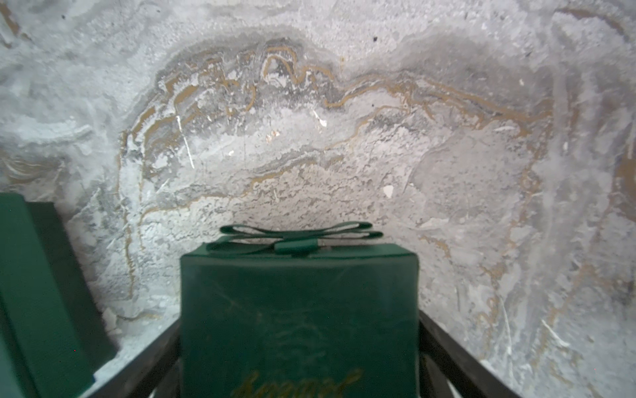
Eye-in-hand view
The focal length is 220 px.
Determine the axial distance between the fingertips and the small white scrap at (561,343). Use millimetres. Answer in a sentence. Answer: The axial distance from the jaws to the small white scrap at (561,343) is 8 mm.
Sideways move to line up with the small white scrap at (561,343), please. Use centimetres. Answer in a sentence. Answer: The lateral offset of the small white scrap at (561,343) from the gripper fingertips is 12.9 cm to the right.
